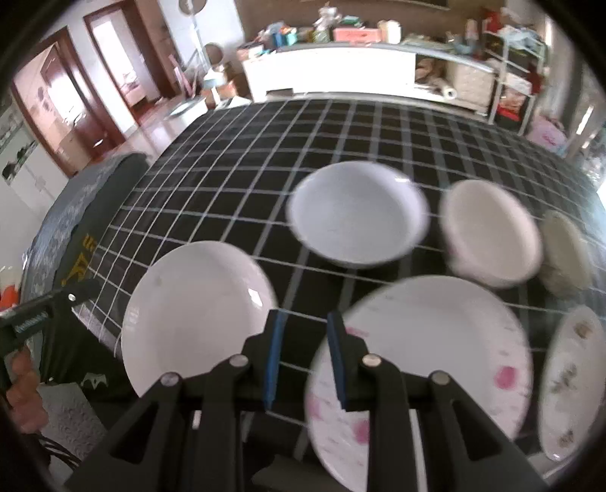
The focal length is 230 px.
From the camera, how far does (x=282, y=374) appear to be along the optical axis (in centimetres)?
17.0

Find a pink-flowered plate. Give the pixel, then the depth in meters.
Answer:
(435,360), 0.147 meters

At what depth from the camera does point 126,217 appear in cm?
31.5

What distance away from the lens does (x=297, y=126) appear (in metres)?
0.349

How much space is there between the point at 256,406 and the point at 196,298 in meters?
0.163

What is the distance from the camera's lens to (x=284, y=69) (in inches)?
44.77

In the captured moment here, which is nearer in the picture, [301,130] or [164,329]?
[164,329]

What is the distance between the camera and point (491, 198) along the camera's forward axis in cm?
16.6

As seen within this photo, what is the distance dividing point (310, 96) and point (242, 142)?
1.255 meters

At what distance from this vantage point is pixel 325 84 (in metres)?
1.187

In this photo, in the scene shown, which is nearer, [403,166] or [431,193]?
[431,193]

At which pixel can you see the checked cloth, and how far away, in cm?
(234, 182), 29.7 cm

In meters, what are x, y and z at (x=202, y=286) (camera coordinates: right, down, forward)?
(-0.096, 0.029, 0.205)

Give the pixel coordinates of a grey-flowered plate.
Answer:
[572,382]

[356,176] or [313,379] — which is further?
[356,176]

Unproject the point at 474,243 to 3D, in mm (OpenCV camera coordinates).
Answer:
(162, -12, 177)

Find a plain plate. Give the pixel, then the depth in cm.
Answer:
(197,314), 19.4 cm

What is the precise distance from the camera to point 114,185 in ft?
1.568

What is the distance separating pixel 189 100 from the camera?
1.279 metres

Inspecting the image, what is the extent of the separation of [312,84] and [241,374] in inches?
64.28

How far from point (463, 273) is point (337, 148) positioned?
23.6cm
